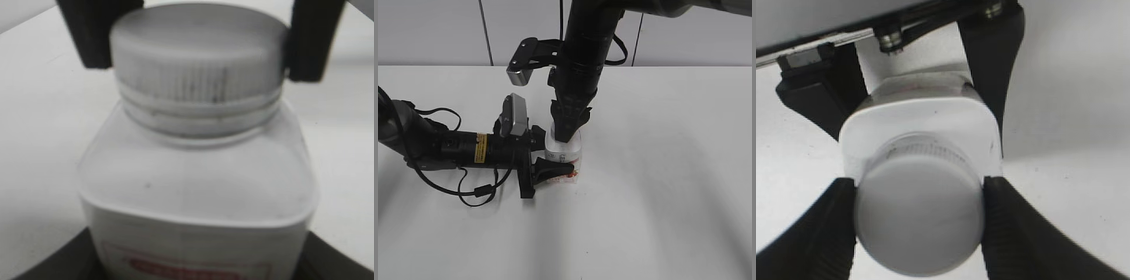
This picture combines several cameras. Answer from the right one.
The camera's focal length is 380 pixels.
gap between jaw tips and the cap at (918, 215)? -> Around 0.014 metres
